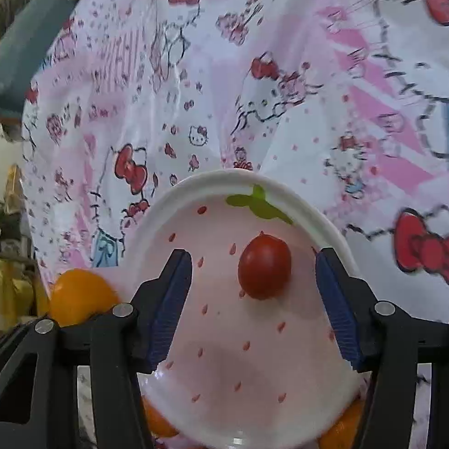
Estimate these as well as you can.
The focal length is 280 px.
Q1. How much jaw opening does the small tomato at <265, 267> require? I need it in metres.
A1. 0.031m

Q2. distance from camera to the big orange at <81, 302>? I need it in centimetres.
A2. 14.7cm

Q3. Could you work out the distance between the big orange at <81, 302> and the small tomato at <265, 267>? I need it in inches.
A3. 4.8in

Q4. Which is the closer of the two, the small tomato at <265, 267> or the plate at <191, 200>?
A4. The small tomato

